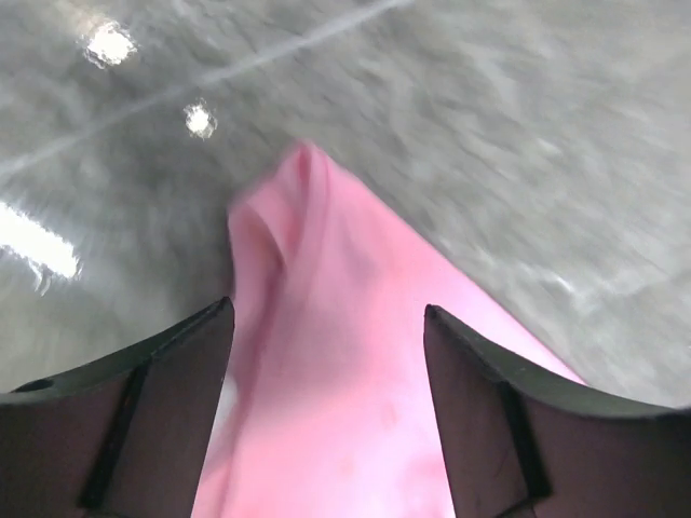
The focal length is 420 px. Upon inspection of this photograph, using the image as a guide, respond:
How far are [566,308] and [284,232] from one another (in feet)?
0.647

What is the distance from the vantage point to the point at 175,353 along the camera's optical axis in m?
0.099

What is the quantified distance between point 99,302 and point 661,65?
0.301m

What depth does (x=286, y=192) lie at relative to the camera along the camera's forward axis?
17.1cm

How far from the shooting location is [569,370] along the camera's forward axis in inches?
11.69

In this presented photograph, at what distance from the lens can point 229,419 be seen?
200mm

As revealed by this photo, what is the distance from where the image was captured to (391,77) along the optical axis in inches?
6.76

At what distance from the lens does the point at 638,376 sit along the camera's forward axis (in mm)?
339

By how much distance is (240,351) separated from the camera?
0.188m

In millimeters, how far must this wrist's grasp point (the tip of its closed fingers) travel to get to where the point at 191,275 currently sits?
59

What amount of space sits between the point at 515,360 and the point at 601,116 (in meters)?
0.193

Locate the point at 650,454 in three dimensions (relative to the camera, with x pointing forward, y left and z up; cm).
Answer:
(4.4, -3.2, -2.0)

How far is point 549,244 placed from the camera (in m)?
0.243

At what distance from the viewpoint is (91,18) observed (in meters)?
0.128

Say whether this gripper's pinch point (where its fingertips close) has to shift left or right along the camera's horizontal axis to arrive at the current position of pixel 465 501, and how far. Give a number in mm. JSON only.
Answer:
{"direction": "right", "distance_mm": 34}

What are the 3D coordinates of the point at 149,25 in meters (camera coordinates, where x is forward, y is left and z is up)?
(0.135, 0.063, 0.076)

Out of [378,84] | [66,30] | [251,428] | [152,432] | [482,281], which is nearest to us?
[152,432]

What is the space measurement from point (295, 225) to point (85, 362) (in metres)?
0.098

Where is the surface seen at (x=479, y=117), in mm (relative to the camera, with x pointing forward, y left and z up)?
(195, -63, 67)

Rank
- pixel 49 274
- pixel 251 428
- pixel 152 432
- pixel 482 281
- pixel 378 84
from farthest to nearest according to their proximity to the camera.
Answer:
pixel 482 281
pixel 251 428
pixel 378 84
pixel 49 274
pixel 152 432

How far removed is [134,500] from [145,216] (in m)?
0.101

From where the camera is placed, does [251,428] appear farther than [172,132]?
Yes

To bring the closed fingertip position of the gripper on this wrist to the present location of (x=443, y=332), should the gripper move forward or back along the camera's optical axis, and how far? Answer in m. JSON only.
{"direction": "back", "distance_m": 0.028}

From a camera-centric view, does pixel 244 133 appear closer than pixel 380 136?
Yes

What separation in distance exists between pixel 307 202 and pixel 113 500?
0.404ft

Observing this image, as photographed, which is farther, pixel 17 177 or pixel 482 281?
pixel 482 281

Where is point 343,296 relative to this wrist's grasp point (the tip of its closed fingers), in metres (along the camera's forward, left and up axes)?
(0.051, -0.006, 0.001)
